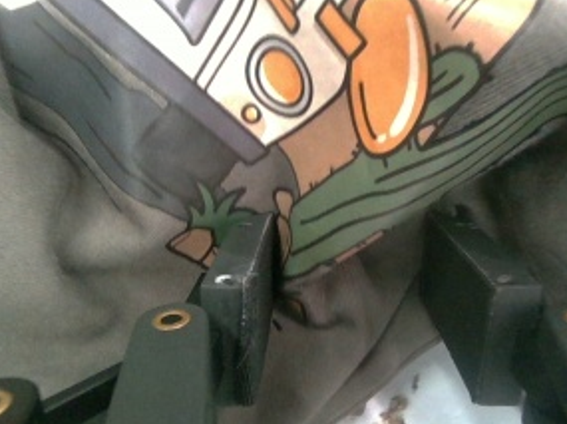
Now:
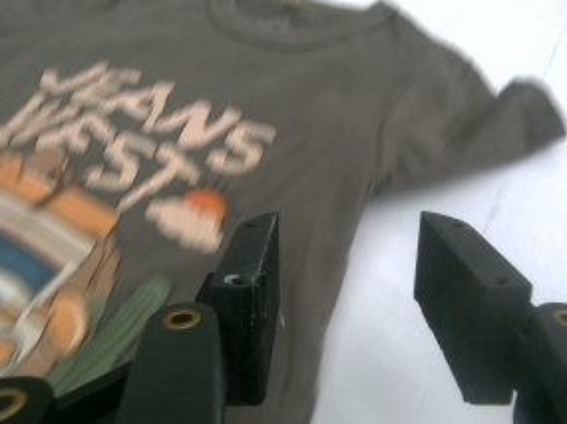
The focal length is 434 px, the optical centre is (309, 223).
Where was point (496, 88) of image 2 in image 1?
out of view
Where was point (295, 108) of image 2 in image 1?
out of view
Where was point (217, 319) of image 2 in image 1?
on the gripper
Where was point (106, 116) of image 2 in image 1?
out of view
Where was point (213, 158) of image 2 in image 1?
out of view
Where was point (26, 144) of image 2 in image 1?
out of view
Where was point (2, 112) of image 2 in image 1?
out of view
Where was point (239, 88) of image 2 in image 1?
out of view
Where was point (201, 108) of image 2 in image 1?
out of view
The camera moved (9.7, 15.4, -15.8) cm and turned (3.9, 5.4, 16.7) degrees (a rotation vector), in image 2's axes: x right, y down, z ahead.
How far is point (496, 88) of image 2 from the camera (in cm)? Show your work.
Same point in image 1: out of view, so can't triangulate
Depth by eye ≈ 25.6 cm
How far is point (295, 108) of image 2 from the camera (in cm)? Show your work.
Same point in image 1: out of view, so can't triangulate
Depth by eye ≈ 24.7 cm
